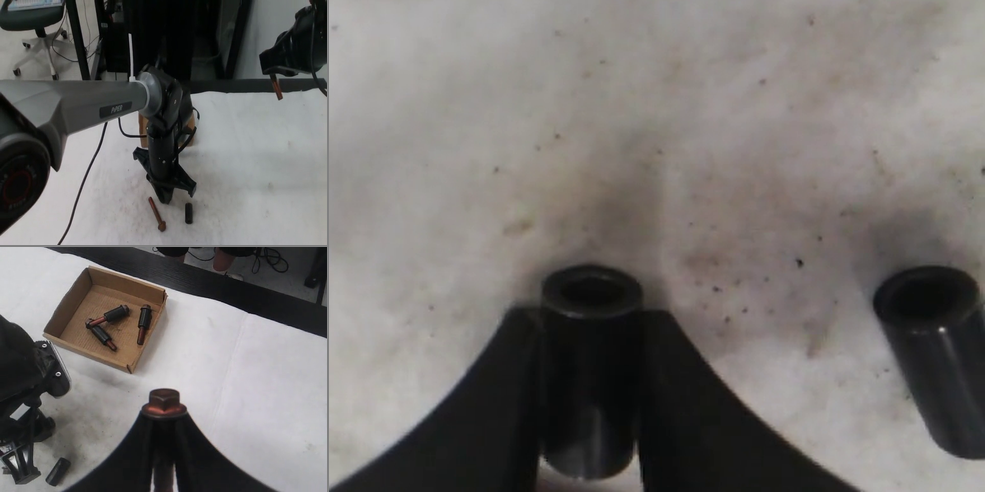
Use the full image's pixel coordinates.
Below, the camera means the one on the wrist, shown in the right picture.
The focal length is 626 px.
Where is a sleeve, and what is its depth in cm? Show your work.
Pixel: (593, 375)
Edge pixels: (591, 264), (593, 479)
Size in pixels = sqrt((593 - 591)**2 + (479 - 264)**2) = 215 px
Actual size ~ 3.7 cm
Distance = focal length * actual size / size in pixels = 626 * 3.7 / 215 = 10.8 cm
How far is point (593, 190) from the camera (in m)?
0.112
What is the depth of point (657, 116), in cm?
10.8
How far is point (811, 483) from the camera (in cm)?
6.5
